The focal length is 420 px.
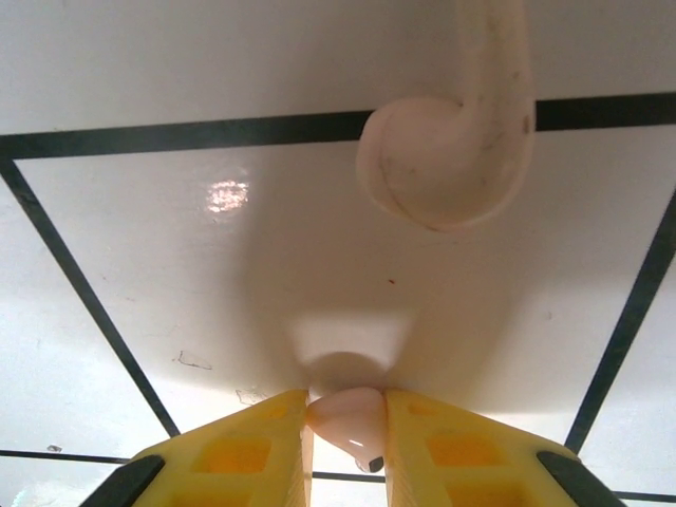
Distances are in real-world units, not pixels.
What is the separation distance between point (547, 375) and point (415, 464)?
0.037 m

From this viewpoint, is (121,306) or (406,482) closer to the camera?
(406,482)

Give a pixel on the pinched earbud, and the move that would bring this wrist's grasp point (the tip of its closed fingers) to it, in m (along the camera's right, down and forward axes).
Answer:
[349,414], offset (0.000, -0.004, -0.011)

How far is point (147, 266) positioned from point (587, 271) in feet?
0.243

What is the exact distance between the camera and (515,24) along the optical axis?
0.148 feet

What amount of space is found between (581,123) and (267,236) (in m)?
0.047

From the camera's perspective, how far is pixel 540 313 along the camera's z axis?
2.81 inches

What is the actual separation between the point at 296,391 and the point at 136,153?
0.055m

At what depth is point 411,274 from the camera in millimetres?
69

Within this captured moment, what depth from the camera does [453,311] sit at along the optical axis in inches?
2.88

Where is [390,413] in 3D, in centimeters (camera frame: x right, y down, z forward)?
(1.0, 2.9, 7.7)

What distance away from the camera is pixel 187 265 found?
0.074 metres

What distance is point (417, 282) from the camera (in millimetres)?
70

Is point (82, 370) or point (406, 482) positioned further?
point (82, 370)

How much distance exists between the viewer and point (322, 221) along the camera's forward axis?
6.5 centimetres

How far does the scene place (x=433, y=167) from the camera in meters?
0.046

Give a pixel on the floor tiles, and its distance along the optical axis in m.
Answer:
(211, 265), 0.073 m

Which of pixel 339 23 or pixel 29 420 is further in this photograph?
pixel 29 420

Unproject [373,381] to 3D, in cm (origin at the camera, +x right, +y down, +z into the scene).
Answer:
(0.8, 2.6, 8.8)
